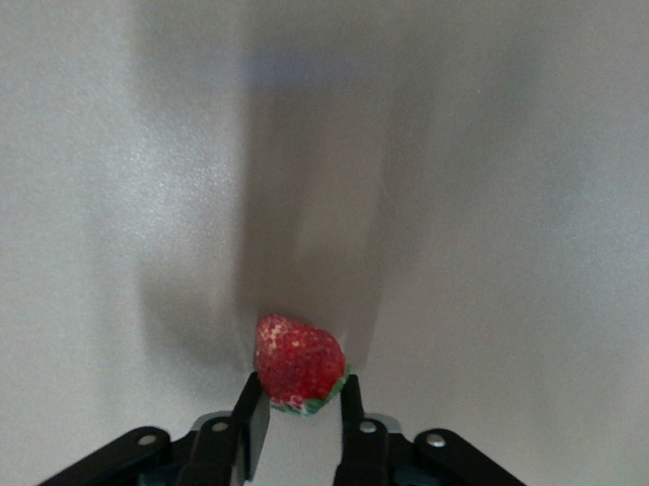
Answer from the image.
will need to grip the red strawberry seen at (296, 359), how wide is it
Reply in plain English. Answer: Best guess: 0.033 metres.
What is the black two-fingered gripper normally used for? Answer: It is used for grasping and moving objects.
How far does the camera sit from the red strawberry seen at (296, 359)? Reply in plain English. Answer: About 0.131 metres.
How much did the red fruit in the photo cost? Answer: The photo can't tell.
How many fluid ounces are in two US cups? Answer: 16 fluid ounces
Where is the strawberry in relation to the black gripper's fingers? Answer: The strawberry is between the tips of the gripper's two fingers.
